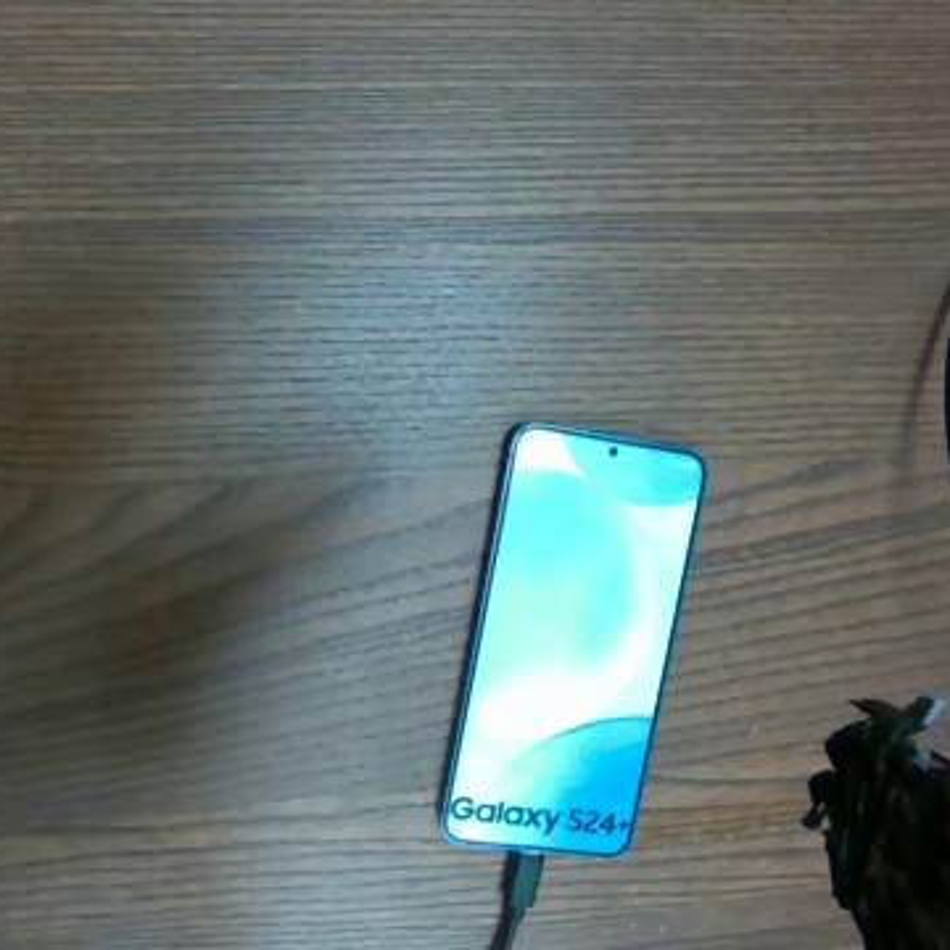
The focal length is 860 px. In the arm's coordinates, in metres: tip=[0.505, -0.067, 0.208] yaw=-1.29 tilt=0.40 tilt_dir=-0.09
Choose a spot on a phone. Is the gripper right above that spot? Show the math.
Phone: pixel (602, 492)
Where the gripper would land: (272, 523)
Offset right in the image ≈ 0.119 m
Offset up in the image ≈ 0.011 m
Image right, in the arm's axes = (cos(yaw), sin(yaw)) = (cos(-1.29), sin(-1.29)) = (0.277, -0.961)
Image up, in the arm's axes = (-sin(yaw), cos(yaw)) = (0.961, 0.277)
Move = offset right × image right + offset up × image up = 0.119 × (0.277, -0.961) + 0.011 × (0.961, 0.277) = (0.044, -0.111) m
New position = tip + move = (0.505, -0.067) + (0.044, -0.111) = (0.549, -0.178) m
Length of the move = √(0.044² + (-0.111)²) = 0.119 m
Lined up (within 0.02 m)? 0.119 ≥ 0.02, so no
